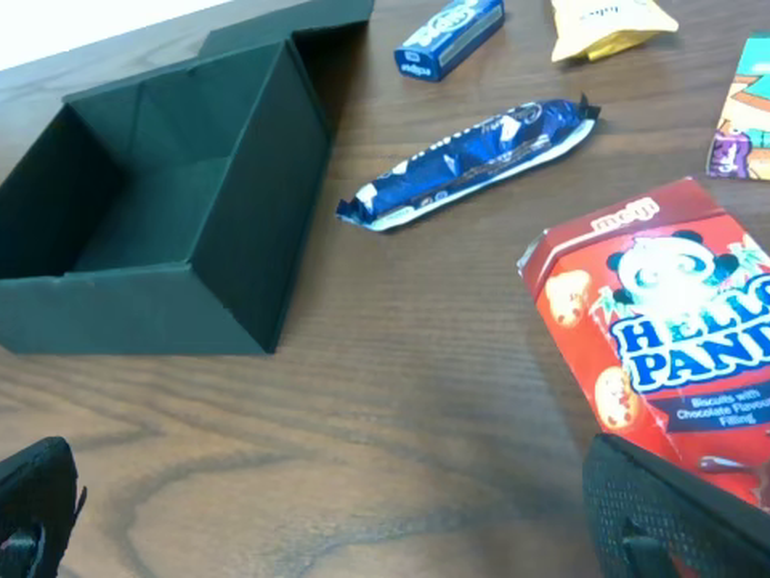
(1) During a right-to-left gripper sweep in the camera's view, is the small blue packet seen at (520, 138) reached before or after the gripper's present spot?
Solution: Before
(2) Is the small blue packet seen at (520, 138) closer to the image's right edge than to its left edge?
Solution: Yes
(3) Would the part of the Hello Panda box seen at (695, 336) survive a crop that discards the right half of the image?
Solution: No
